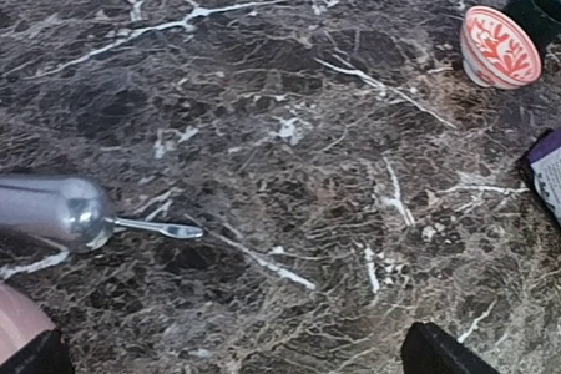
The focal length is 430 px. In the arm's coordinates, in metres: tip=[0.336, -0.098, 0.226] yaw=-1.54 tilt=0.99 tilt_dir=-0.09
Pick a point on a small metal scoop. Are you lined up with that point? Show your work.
Small metal scoop: at (64, 211)
Spot straight below the gripper: (186, 364)
Gap right in the image ≈ -0.092 m
Gap up in the image ≈ 0.099 m
Image right, in the arm's axes = (cos(yaw), sin(yaw)) = (cos(-1.54), sin(-1.54)) = (0.031, -1.000)
Image up, in the arm's axes = (-sin(yaw), cos(yaw)) = (1.000, 0.031)
Move = gap right × image right + gap up × image up = -0.092 × (0.031, -1.000) + 0.099 × (1.000, 0.031) = (0.096, 0.095) m
New position = tip + move = (0.336, -0.098) + (0.096, 0.095) = (0.432, -0.003) m
Distance to move = √(0.096² + 0.095²) = 0.135 m
Lined up (within 0.02 m)? 0.135 ≥ 0.02, so no
